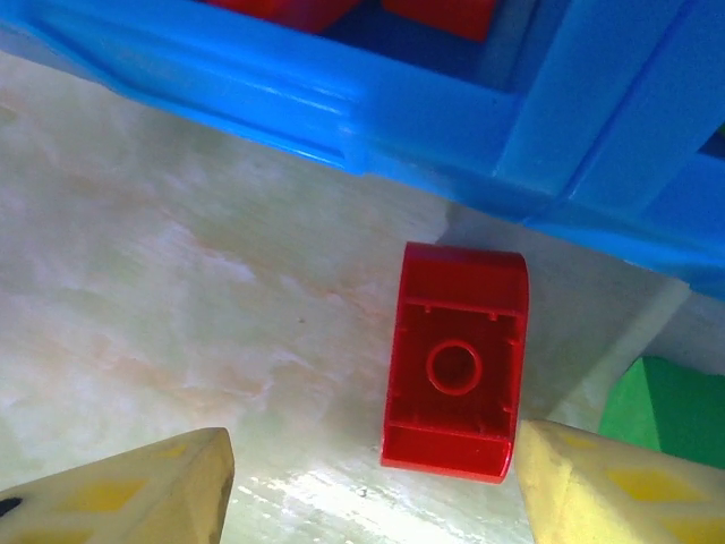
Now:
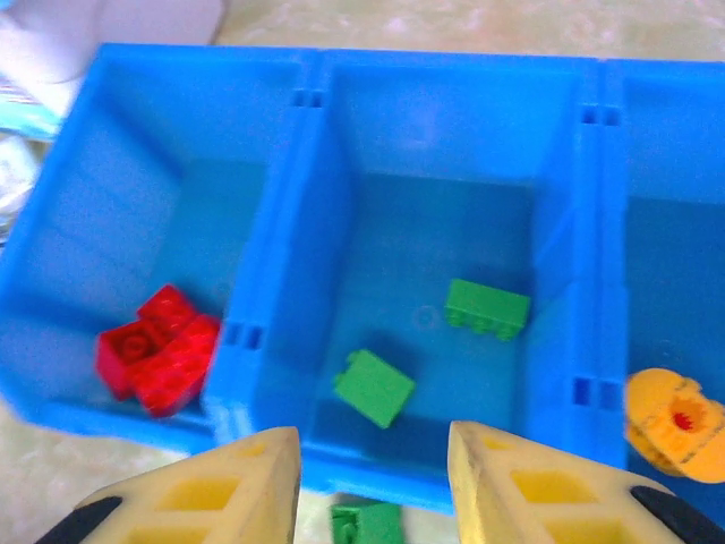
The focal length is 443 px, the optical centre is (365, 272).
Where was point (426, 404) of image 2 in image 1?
out of view
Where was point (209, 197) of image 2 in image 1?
out of view
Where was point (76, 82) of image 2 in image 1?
out of view
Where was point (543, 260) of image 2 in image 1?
out of view
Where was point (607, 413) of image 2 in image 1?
out of view
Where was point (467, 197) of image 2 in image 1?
out of view
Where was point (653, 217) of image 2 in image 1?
out of view
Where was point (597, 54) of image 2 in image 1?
out of view
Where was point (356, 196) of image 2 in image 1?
out of view
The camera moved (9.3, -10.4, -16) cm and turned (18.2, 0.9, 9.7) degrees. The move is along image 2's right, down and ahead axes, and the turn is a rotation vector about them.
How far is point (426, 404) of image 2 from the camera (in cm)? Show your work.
Same point in image 1: out of view, so can't triangulate
Estimated depth: about 28.7 cm
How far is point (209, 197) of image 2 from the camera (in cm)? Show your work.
Same point in image 1: out of view, so can't triangulate
Estimated depth: about 36.3 cm
